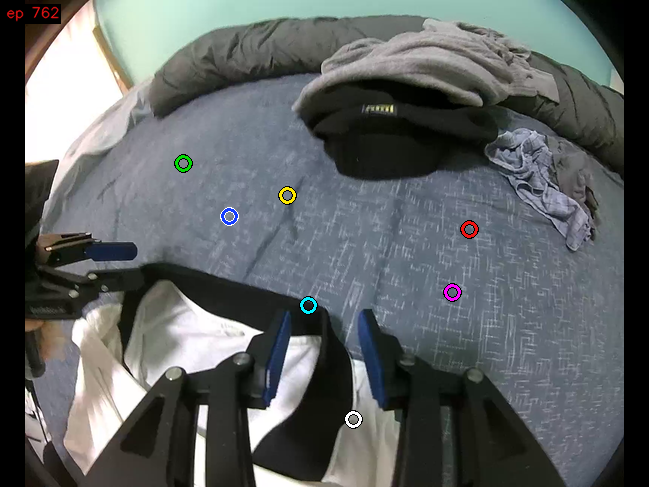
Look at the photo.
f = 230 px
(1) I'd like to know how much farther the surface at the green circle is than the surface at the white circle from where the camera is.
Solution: 19.1 centimeters
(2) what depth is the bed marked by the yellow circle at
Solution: 22.9 centimeters
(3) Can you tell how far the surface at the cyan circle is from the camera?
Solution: 15.4 centimeters
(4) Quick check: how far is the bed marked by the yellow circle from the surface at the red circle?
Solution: 18.2 centimeters
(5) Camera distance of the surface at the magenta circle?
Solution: 15.9 centimeters
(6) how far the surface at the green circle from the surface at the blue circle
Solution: 20.0 centimeters
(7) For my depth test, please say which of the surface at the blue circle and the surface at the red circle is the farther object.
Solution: the surface at the blue circle
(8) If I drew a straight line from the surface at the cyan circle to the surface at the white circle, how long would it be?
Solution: 8.5 centimeters
